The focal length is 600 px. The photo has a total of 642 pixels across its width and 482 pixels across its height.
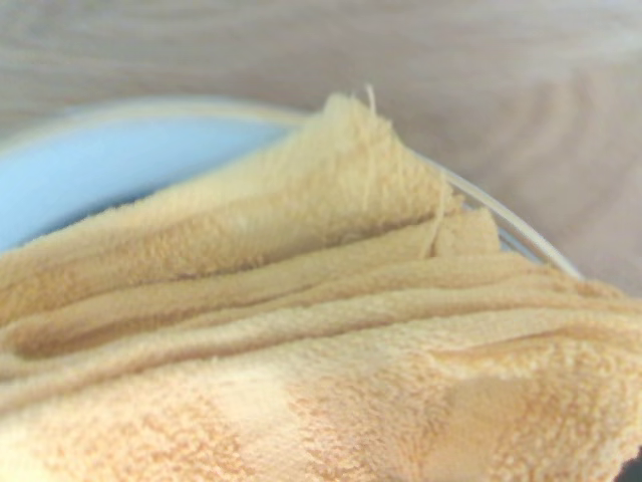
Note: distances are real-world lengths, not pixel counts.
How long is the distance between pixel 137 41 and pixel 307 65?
0.048 m

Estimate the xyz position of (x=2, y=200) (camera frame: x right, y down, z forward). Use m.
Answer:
(-0.082, -0.011, 0.153)

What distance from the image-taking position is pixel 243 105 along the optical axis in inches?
6.45

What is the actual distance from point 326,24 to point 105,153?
0.227 ft

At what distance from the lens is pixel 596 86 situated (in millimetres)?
164

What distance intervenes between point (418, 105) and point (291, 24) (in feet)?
0.138

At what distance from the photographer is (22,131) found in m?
0.173

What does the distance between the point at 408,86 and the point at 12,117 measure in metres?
0.113

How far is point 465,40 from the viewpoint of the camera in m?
0.166

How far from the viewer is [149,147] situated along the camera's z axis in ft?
0.489

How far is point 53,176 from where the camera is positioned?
0.152 metres

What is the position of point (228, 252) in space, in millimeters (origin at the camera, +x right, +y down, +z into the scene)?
(-24, 2, 144)

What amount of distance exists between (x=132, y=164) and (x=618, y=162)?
0.129m

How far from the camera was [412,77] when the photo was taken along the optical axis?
0.167m

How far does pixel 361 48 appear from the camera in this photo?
0.549ft

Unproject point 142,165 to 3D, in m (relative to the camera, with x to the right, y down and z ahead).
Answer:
(-0.047, -0.020, 0.151)

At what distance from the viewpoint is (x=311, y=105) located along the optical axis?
169mm
